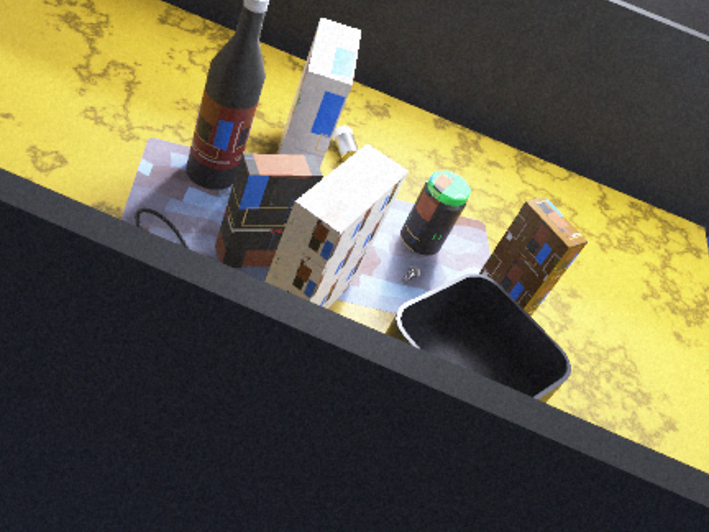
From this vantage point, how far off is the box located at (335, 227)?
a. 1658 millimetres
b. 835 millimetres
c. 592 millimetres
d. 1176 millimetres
b
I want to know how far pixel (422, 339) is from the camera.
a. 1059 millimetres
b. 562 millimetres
a
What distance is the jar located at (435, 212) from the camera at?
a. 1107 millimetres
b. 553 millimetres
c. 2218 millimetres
a
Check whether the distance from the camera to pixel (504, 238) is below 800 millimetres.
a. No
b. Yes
a
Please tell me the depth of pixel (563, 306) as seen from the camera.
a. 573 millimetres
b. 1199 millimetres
b
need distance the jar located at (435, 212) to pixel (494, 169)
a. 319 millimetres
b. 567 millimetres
a
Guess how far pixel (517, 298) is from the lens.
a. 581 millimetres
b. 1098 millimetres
b
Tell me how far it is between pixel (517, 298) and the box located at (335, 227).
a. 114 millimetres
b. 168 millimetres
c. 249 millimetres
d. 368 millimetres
d
